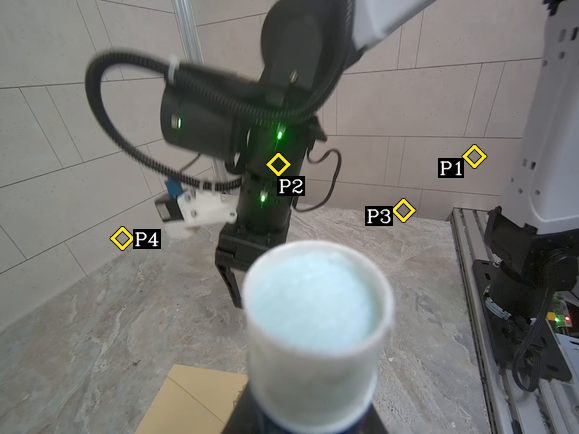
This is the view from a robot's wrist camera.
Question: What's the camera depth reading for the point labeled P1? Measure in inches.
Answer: 21.6 in

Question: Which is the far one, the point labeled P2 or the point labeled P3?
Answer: The point labeled P3

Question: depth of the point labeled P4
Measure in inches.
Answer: 24.4 in

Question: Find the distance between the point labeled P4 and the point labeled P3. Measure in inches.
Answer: 29.1 in

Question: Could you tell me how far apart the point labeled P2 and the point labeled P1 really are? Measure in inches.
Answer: 21.7 in

